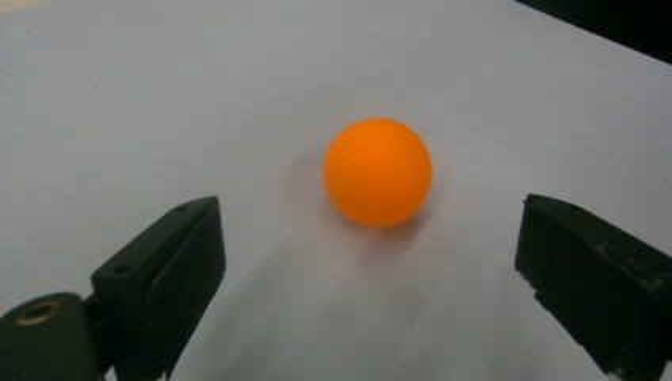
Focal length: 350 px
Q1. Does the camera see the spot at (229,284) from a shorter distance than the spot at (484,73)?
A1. yes

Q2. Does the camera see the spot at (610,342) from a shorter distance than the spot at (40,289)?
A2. yes

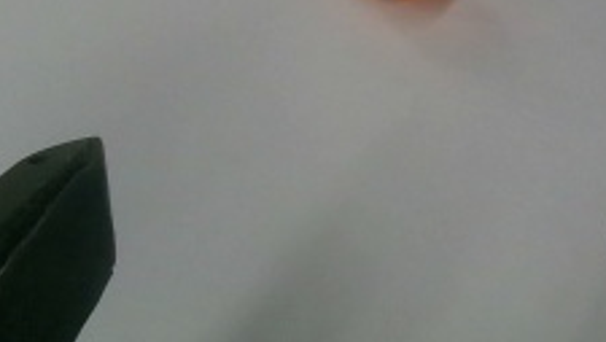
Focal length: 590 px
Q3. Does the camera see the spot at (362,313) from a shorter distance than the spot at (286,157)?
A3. yes

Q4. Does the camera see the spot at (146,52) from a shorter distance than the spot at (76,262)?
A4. no

